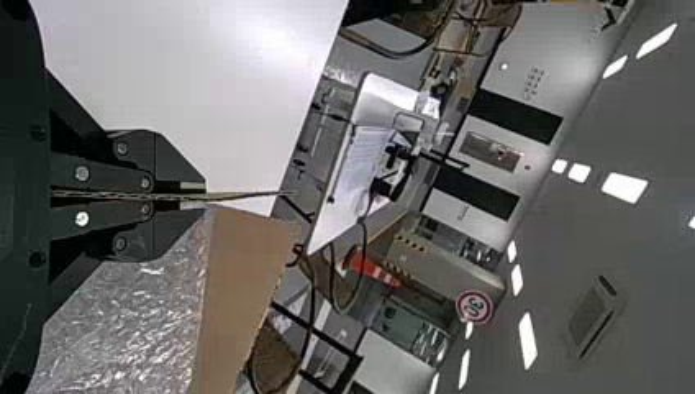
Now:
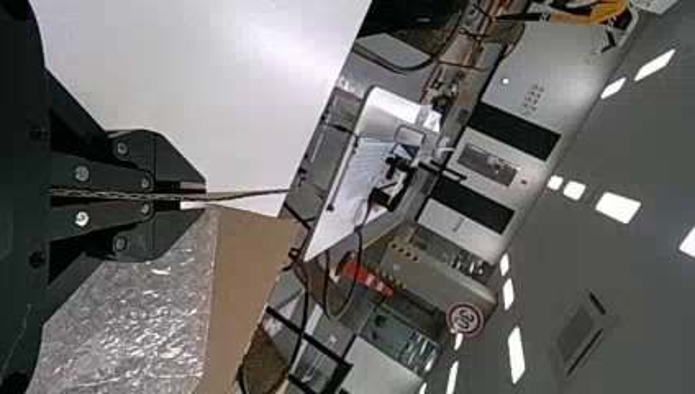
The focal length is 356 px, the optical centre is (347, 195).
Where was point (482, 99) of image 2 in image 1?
[482, 86]
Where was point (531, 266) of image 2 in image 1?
[539, 251]
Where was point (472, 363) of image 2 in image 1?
[484, 351]
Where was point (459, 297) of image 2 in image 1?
[468, 286]
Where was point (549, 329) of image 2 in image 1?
[560, 313]
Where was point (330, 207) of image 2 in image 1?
[330, 199]
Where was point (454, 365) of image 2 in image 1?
[466, 353]
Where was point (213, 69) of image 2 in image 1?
[189, 49]
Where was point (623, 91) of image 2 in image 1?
[625, 70]
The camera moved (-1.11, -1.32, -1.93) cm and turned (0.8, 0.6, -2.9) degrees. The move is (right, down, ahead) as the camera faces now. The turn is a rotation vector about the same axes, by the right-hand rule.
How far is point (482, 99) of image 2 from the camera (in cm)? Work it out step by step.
In image 1: (482, 86)
Lens distortion: small
With the camera's turn undone = (482, 86) rotated by (-0.8, -0.6, 2.9) degrees = (482, 99)
Parallax in x = 482 - 482 = 0 px, too small to triangulate
Depth ~ 889.1 cm
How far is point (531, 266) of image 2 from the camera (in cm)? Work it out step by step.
In image 1: (539, 251)
Lens distortion: small
With the camera's turn undone = (539, 251) rotated by (-0.8, -0.6, 2.9) degrees = (531, 265)
Parallax in y = 265 - 266 = -1 px, too small to triangulate
Depth ~ 648.1 cm
